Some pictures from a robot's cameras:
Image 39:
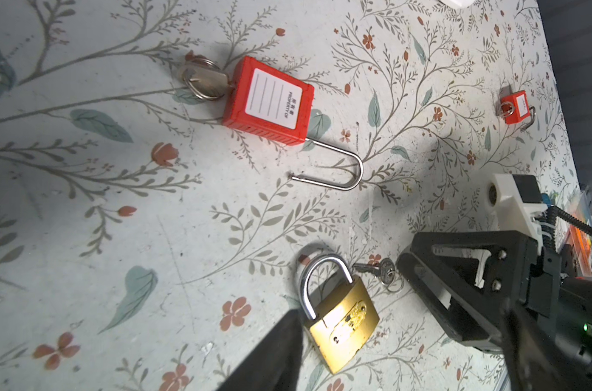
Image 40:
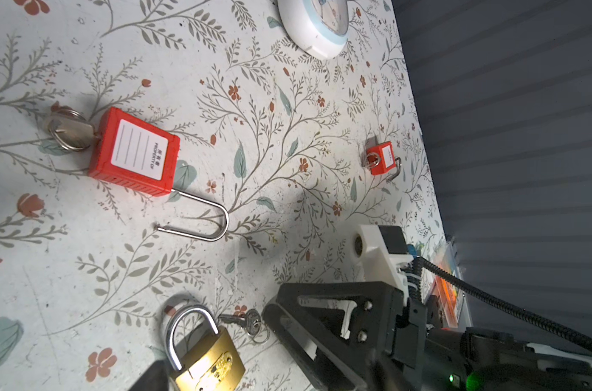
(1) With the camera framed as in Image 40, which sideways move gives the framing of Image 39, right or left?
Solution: left
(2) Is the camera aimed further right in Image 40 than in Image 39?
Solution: yes
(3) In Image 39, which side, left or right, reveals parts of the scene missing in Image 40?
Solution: left
